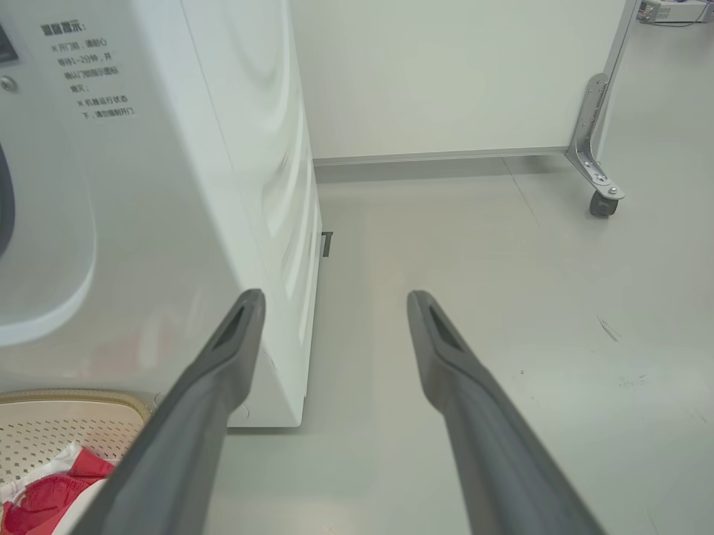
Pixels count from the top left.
Operator: Say the depth of the caster wheel.
Robot: It's about 0.768 m away.
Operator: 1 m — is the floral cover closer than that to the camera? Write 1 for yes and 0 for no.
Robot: I don't see any floral cover in this image.
Operator: Say the depth of pixel (436, 41).
Robot: 0.690 m or so.
Operator: Figure out whether pixel (445, 169) or pixel (682, 345) is nearer the camera.
Robot: Pixel (682, 345) is nearer.
